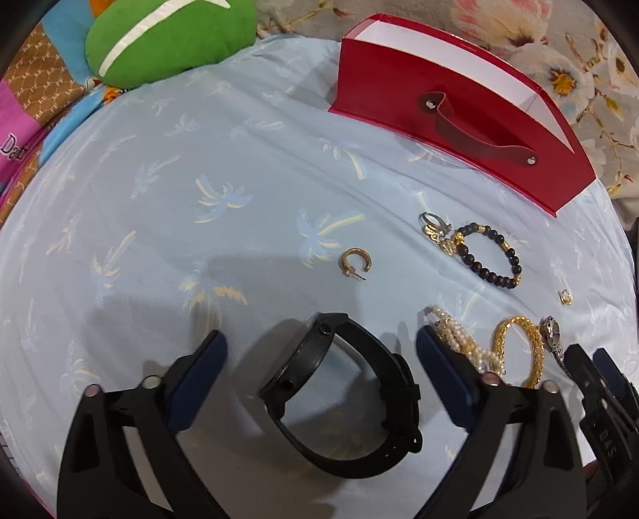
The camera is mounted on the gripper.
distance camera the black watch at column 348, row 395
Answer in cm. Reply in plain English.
About 11.0 cm.
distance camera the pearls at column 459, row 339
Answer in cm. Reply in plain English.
About 11.6 cm.
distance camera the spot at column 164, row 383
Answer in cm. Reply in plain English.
About 6.5 cm.
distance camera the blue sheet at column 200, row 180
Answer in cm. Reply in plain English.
About 16.6 cm.
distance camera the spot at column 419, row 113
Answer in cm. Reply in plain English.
About 19.9 cm.
